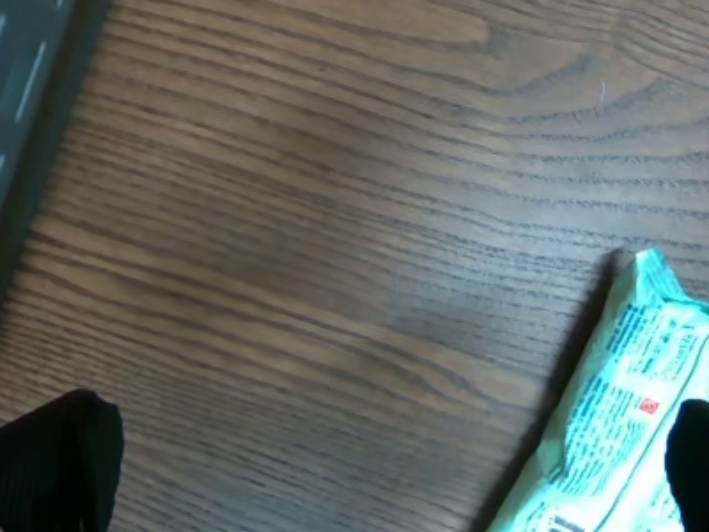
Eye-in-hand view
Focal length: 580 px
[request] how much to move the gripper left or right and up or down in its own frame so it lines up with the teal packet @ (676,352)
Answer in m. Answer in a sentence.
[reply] To center the teal packet @ (676,352) on the tool axis, the gripper moves 0.092 m right and 0.045 m down.
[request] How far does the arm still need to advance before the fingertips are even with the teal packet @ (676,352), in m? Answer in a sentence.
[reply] The gripper's remaining advance to be level with the teal packet @ (676,352) is 0.074 m.
